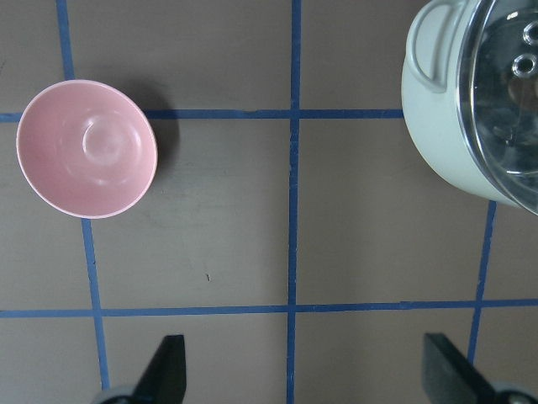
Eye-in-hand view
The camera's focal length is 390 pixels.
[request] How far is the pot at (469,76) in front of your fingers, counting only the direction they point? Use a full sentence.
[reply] The forward distance from the fingertips along the approach axis to the pot at (469,76) is 15.6 centimetres.
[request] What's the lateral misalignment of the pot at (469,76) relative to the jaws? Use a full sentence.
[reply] To be in line with the pot at (469,76), the fingertips should slide 14.2 centimetres right.
